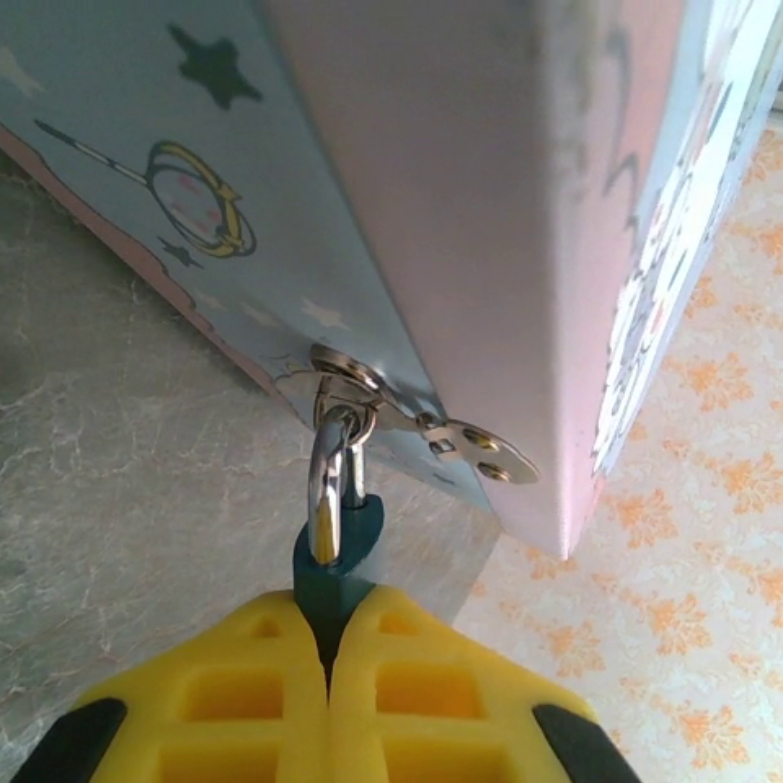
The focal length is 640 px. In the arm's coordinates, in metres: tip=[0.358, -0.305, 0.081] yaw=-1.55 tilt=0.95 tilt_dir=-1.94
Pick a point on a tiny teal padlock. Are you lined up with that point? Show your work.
Tiny teal padlock: pixel (338, 591)
Going straight down, the gripper lands at: (56, 432)
Error right in the image ≈ -0.001 m
Error up in the image ≈ 0.015 m (as if seen from straight overhead; perspective puts the point's pixel below the landing spot)
Image right, in the arm's axes = (cos(yaw), sin(yaw)) = (cos(-1.55), sin(-1.55)) = (0.021, -1.000)
Image up, in the arm's axes = (-sin(yaw), cos(yaw)) = (1.000, 0.021)
Move = error right × image right + error up × image up = -0.001 × (0.021, -1.000) + 0.015 × (1.000, 0.021) = (0.015, 0.001) m
Target = tip + move = (0.358, -0.305) + (0.015, 0.001) = (0.373, -0.304) m
Distance to move = √(0.015² + 0.001²) = 0.015 m
Lined up (within 0.02 m)? 0.015 < 0.02, so yes
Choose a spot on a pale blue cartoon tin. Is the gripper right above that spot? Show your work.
Pale blue cartoon tin: pixel (457, 196)
Going straight down, the gripper lands at: (56, 432)
Error right in the image ≈ 0.010 m
Error up in the image ≈ 0.066 m
Image right, in the arm's axes = (cos(yaw), sin(yaw)) = (cos(-1.55), sin(-1.55)) = (0.021, -1.000)
Image up, in the arm's axes = (-sin(yaw), cos(yaw)) = (1.000, 0.021)
Move = error right × image right + error up × image up = 0.010 × (0.021, -1.000) + 0.066 × (1.000, 0.021) = (0.066, -0.009) m
Target = tip + move = (0.358, -0.305) + (0.066, -0.009) = (0.424, -0.314) m
Distance to move = √(0.066² + (-0.009)²) = 0.067 m
Lined up (within 0.02 m)? 0.067 ≥ 0.02, so no
